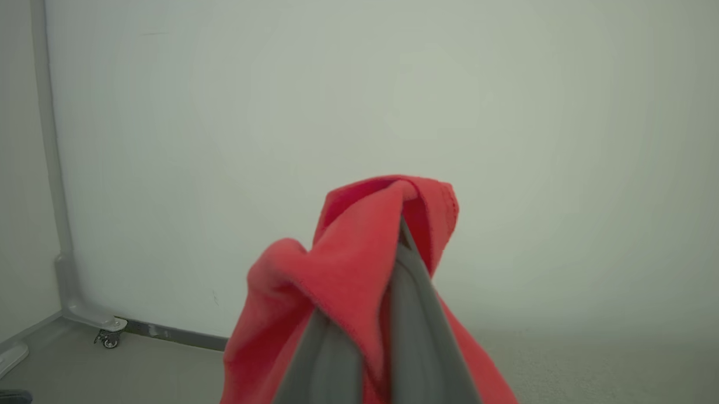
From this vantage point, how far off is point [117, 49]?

I'd say 0.650 m.

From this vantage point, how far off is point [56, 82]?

I'd say 0.691 m.

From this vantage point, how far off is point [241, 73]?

I'd say 0.628 m.

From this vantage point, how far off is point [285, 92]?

I'd say 0.625 m.

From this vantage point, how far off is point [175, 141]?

I'd say 0.691 m.

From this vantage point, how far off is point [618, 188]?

I'd say 0.571 m.

